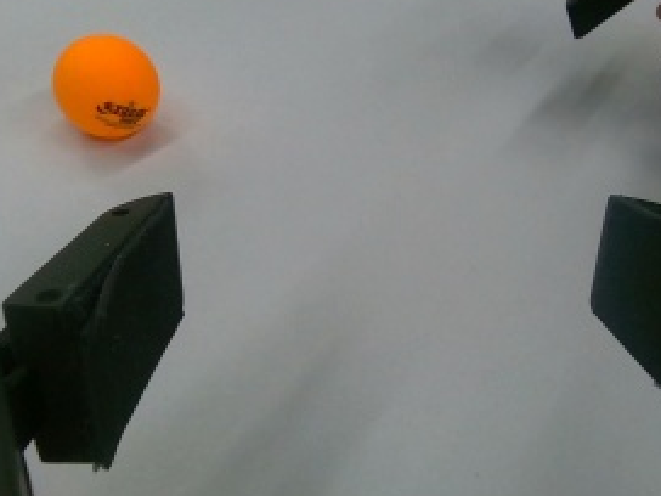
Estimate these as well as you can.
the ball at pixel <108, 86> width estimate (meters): 0.04
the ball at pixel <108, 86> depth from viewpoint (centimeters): 20
